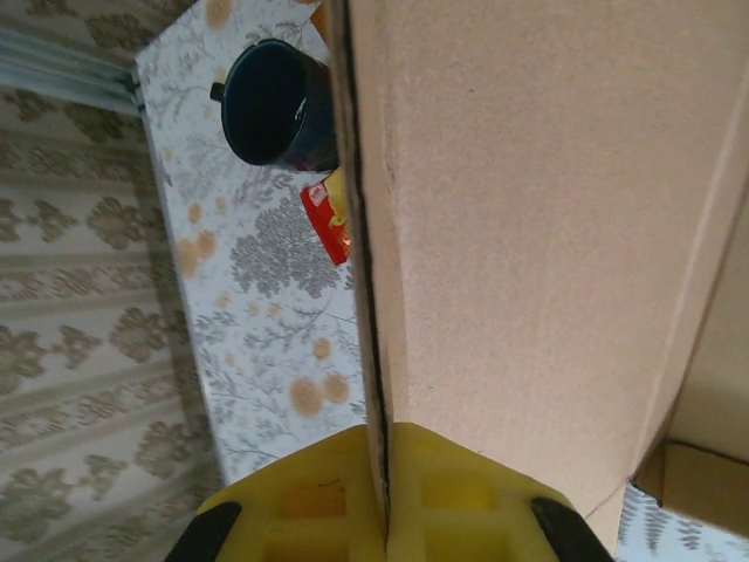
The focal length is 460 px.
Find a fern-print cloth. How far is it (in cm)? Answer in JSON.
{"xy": [269, 303], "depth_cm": 46.0}
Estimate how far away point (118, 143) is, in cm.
58.9
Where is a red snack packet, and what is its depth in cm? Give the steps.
Pixel: (323, 199)
Edges: (321, 183), (331, 259)
Apparent size = √((331 − 321)² + (259 − 183)²) = 77 px
Actual size ≈ 6.7 cm
Depth = focal length × actual size / apparent size = 460 × 6.7 / 77 = 40.0 cm
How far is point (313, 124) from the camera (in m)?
0.32
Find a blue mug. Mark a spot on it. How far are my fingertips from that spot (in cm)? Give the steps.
Where the fingertips would meet: at (387, 448), depth ≈ 9.4 cm
Blue mug: at (274, 96), depth ≈ 36.9 cm
Forward = object depth − fingertip depth = 36.9 − 9.4 = 27.5 cm
Right of the fingertips ≈ -8.6 cm
Down from the fingertips ≈ -18.5 cm
Straight-line distance = √(forward² + right² + down²) = √(27.5² + (-8.6)² + (-18.5)²) = 34.2 cm
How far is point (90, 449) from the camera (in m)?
0.48
